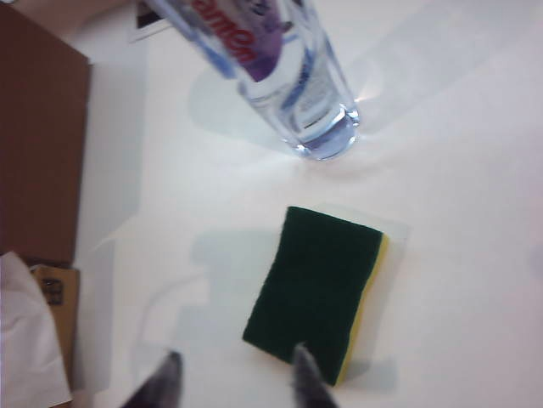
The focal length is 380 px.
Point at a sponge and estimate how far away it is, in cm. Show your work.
Position in the image: (317, 282)
Endpoints: (291, 359), (338, 218)
Size in the image = sqrt((338 - 291)**2 + (359 - 218)**2) = 149 px
Physical size ~ 9.7 cm
Distance from the camera = focal length * physical size / size in the image = 380 * 9.7 / 149 = 24.7 cm
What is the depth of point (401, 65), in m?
0.30
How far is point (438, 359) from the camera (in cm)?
24.4
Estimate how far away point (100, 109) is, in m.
0.42
